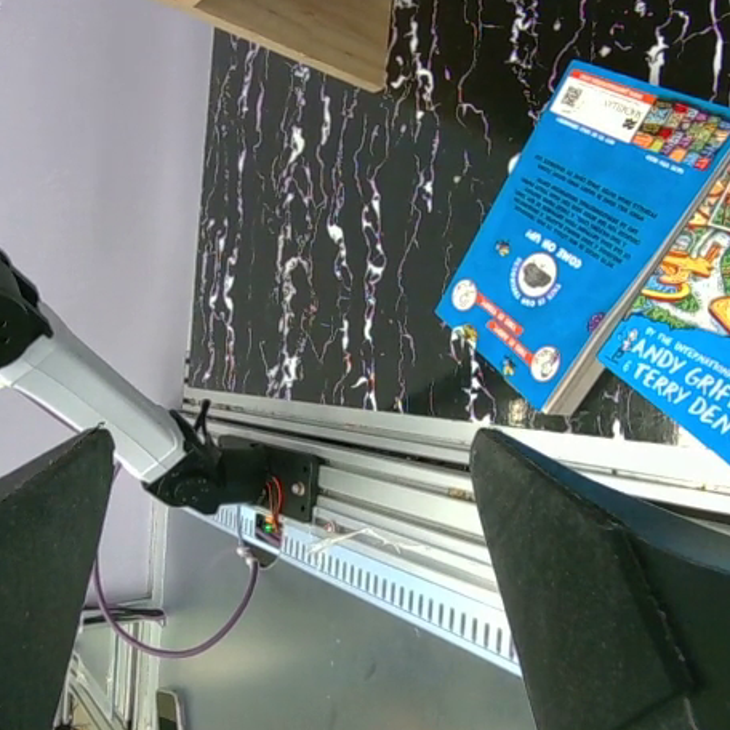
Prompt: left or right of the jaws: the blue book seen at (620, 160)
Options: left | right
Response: right

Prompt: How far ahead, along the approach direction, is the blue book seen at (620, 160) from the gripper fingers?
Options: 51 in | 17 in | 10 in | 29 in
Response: 10 in

